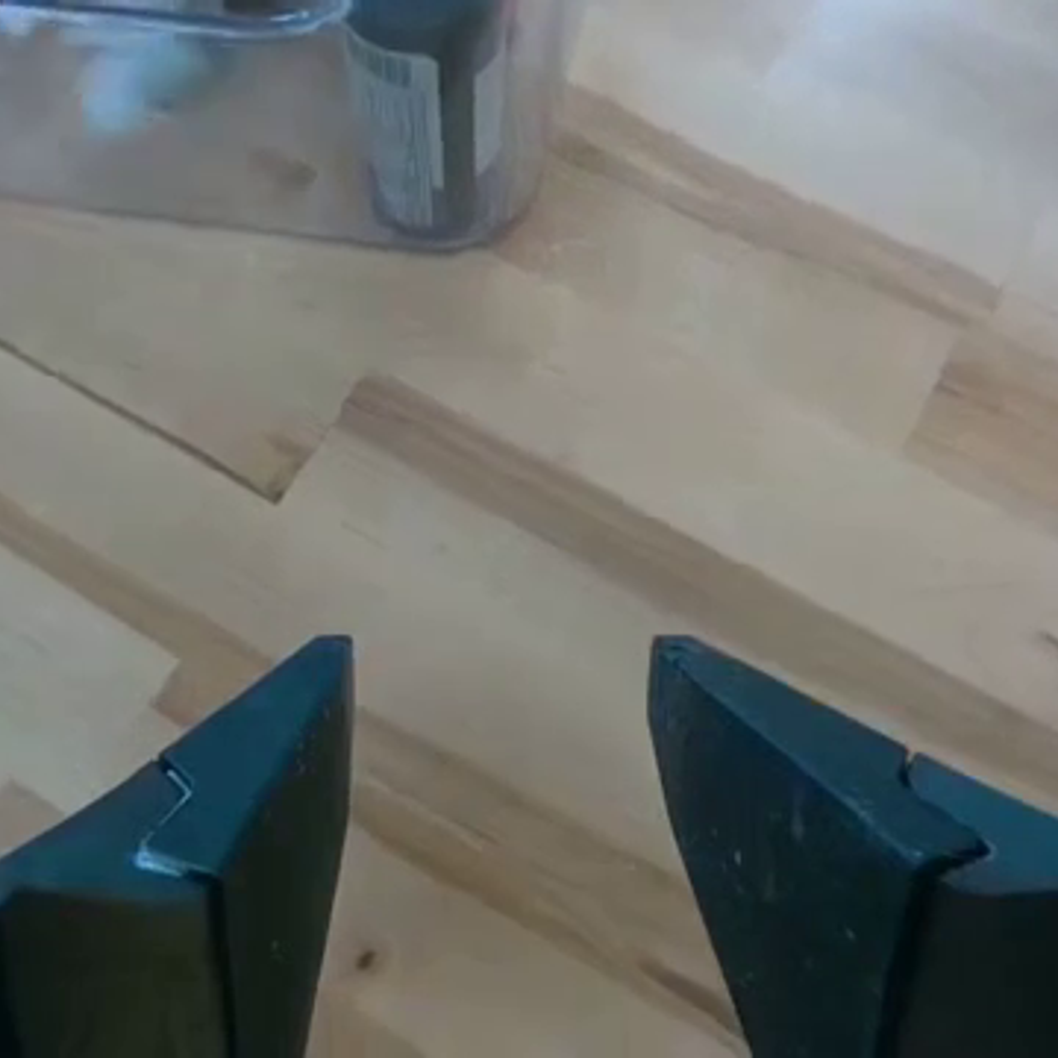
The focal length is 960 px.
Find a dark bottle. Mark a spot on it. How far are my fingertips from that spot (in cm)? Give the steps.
Where the fingertips would meet: pixel (522, 689), depth ≈ 10.9 cm
Dark bottle: pixel (456, 107), depth ≈ 20.9 cm
Forward = object depth - fingertip depth = 20.9 - 10.9 = 10.0 cm
Right of the fingertips ≈ -0.4 cm
Down from the fingertips ≈ -11.0 cm
Straight-line distance = √(forward² + right² + down²) = √(10.0² + (-0.4)² + (-11.0)²) = 14.9 cm
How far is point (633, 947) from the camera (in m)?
0.210
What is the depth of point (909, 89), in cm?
26.7
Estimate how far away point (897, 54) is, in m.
0.271
